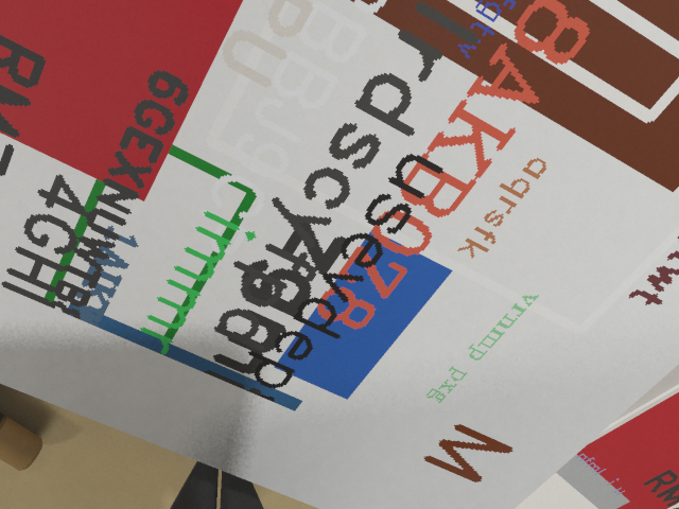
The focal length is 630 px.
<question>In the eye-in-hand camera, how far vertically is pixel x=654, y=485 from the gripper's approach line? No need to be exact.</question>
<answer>0.05 m down</answer>
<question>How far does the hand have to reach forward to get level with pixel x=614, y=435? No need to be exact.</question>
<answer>~0.04 m</answer>
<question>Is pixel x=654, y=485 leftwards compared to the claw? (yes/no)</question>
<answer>No</answer>
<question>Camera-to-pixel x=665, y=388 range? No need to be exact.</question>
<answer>~0.15 m</answer>
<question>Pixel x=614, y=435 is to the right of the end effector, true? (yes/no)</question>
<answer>Yes</answer>
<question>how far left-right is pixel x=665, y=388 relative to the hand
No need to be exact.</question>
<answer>0.10 m to the right</answer>
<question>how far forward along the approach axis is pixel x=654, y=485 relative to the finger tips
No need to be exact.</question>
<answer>~0.04 m</answer>
